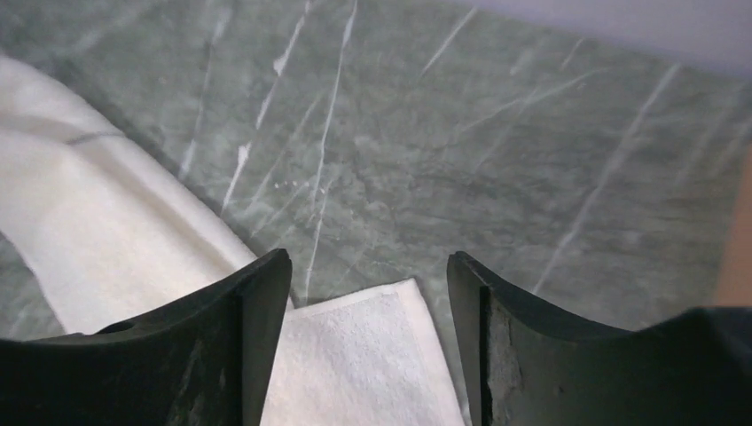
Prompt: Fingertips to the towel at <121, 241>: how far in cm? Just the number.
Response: 20.6

